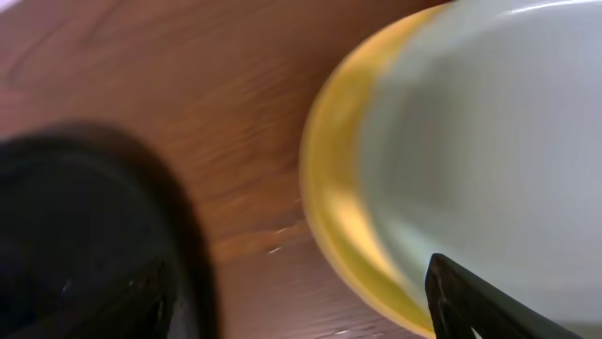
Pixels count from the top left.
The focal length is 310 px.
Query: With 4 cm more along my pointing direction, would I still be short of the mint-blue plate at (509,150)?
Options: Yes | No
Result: Yes
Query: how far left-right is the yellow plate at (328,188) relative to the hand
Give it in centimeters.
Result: 1.8 cm right
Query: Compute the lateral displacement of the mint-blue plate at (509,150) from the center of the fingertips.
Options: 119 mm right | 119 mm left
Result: 119 mm right
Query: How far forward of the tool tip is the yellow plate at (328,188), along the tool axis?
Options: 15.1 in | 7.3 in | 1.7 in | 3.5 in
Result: 3.5 in
